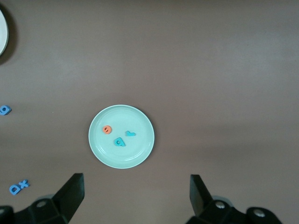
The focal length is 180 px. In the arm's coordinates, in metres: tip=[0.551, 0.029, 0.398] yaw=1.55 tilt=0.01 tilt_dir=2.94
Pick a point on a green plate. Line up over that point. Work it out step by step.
Green plate: pixel (100, 149)
Going straight down, the gripper lands at: (145, 119)
Gap right in the picture ≈ -0.142 m
Gap up in the picture ≈ -0.095 m
Picture right, in the arm's axes = (cos(yaw), sin(yaw)) = (cos(1.55), sin(1.55)) = (0.021, 1.000)
Picture up, in the arm's axes = (-sin(yaw), cos(yaw)) = (-1.000, 0.021)
Move = gap right * picture right + gap up * picture up = -0.142 * (0.021, 1.000) + (-0.095) * (-1.000, 0.021) = (0.092, -0.144) m
Target = tip + move = (0.551, 0.029) + (0.092, -0.144) = (0.643, -0.115) m
Distance to move = sqrt(0.092^2 + (-0.144)^2) = 0.171 m
Lined up already (within 0.02 m)? 0.171 >= 0.02, so no
